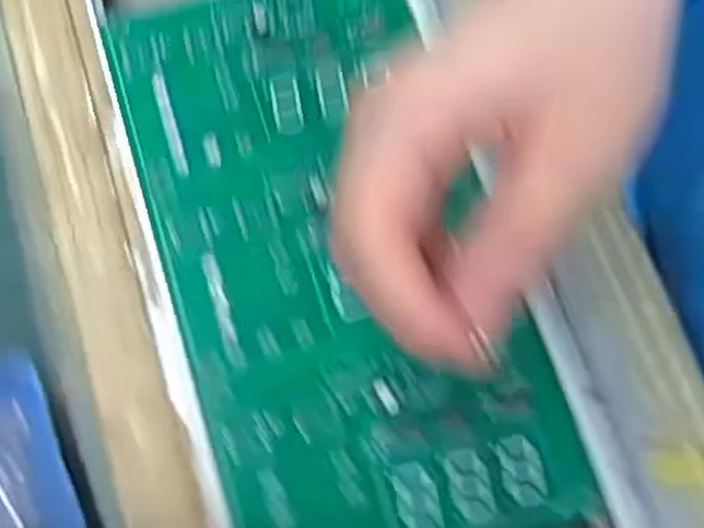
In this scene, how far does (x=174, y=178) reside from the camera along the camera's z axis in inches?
11.90

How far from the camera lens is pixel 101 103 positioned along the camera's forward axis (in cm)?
29.9

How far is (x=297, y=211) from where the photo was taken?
30.8 centimetres

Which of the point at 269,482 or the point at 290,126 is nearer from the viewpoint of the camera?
the point at 269,482

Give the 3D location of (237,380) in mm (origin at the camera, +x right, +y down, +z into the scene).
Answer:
(-42, 42, 290)

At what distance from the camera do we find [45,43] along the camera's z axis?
0.294 m

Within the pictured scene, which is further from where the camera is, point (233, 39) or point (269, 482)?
point (233, 39)

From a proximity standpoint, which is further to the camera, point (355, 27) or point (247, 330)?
point (355, 27)

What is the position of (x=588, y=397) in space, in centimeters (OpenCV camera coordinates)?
(8.0, 4.6, 31.0)

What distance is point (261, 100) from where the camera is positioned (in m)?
0.318

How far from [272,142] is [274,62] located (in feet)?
0.113

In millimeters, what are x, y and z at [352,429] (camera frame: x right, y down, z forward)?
(-2, 58, 296)

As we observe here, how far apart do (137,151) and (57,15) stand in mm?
65

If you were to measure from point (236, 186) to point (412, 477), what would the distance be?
12.2cm

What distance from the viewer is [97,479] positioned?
0.875ft

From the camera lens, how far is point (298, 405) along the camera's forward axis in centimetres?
29.5

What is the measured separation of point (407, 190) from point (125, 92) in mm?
151

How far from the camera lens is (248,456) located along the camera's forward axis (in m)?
0.287

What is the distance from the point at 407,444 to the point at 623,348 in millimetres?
84

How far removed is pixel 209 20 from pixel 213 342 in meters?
0.134

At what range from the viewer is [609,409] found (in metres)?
0.310
